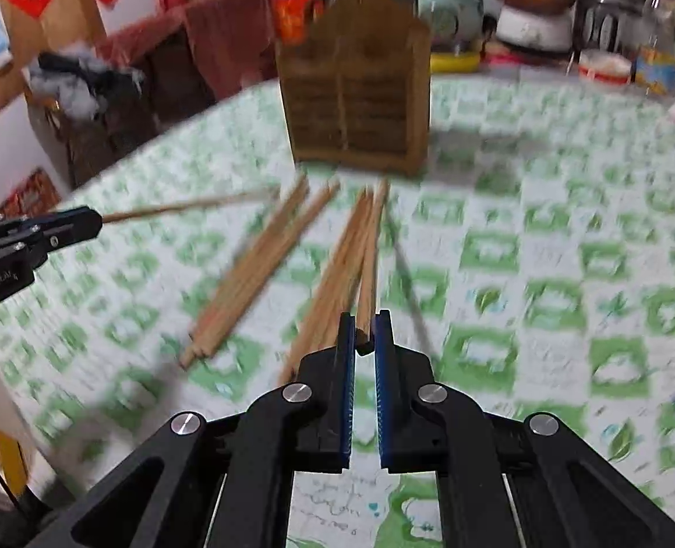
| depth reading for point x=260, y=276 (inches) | 10.3 |
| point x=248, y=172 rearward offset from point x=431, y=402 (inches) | 12.7 |
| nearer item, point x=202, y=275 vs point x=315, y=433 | point x=315, y=433 |
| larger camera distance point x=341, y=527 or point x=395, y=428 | point x=341, y=527 |
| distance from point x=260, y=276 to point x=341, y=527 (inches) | 7.1 |
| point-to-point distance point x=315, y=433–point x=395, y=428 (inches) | 0.7 |
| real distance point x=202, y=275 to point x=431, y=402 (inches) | 9.5 |
